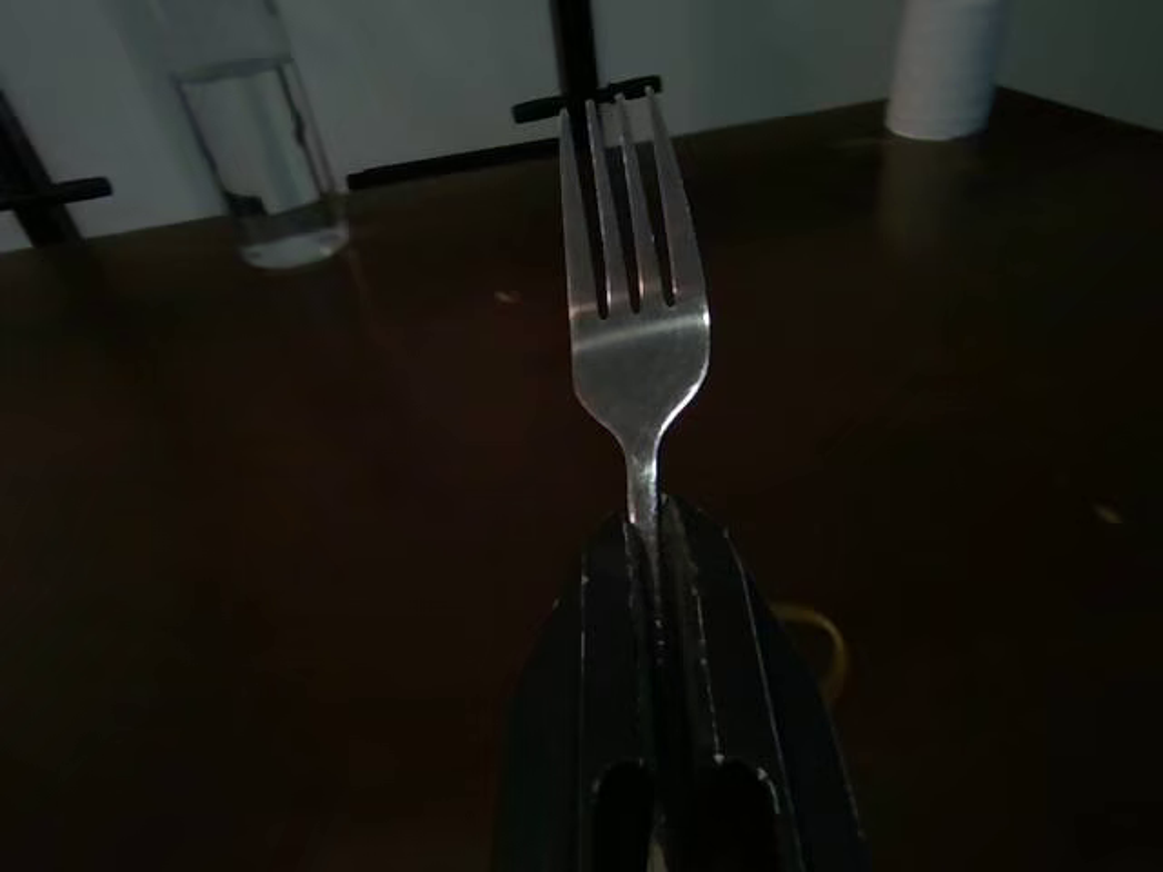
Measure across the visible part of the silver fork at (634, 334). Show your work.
Real size: about 2.3 cm
Edges: (570, 339), (710, 330)
Size in the image = sqrt((710 - 570)^2 + (339 - 330)^2) = 140 px
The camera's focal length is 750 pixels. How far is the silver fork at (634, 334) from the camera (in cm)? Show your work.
Depth = focal length * real size / size in the image = 750 * 2.3 / 140 = 12.3 cm
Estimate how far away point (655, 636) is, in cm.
8.5
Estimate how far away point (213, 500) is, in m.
0.285
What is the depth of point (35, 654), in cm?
23.1
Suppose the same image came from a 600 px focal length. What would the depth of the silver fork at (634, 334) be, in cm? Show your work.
Depth = focal length * real size / size in the image = 600 * 2.3 / 140 = 9.9 cm
